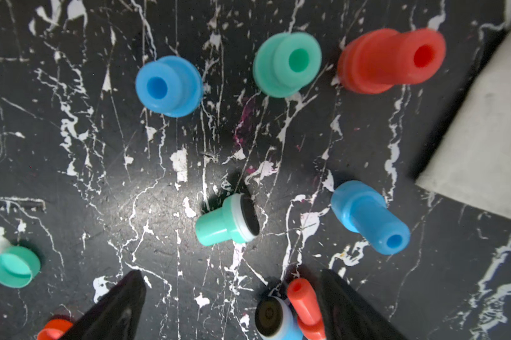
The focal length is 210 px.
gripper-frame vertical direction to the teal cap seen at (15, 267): down
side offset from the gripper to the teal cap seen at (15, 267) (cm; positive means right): -15
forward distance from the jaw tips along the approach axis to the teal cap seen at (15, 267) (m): 0.04
